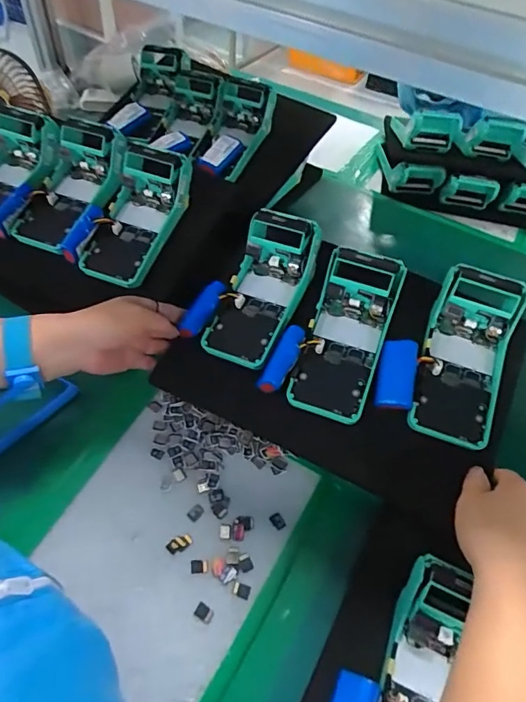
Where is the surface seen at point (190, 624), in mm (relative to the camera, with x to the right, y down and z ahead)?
(-60, 226, 393)

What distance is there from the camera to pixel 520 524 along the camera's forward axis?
0.337m

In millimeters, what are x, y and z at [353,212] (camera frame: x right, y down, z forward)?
(152, -231, 761)

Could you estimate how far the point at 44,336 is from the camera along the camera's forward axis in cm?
41.2

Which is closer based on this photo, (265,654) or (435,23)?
(435,23)

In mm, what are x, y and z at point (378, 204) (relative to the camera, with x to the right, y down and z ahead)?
(195, -247, 766)

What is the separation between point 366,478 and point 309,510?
0.064 meters

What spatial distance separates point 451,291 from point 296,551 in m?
0.290

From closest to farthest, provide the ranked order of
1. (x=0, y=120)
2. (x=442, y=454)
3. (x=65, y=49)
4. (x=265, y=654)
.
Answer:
(x=265, y=654)
(x=442, y=454)
(x=0, y=120)
(x=65, y=49)

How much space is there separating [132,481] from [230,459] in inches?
3.86

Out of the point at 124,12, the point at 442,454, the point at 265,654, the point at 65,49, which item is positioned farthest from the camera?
the point at 65,49

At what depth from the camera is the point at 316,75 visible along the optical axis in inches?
99.70

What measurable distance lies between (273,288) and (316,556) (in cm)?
27.8

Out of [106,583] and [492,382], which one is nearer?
[106,583]

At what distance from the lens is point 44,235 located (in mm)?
552

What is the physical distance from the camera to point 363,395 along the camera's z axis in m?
0.442

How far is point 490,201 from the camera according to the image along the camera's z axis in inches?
29.81

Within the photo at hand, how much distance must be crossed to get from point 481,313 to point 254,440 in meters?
0.266

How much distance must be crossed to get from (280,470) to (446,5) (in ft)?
1.304

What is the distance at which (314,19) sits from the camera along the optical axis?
250 millimetres

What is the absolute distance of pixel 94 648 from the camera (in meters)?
0.308

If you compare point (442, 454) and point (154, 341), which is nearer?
point (442, 454)

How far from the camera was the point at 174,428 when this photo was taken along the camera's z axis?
19.65 inches
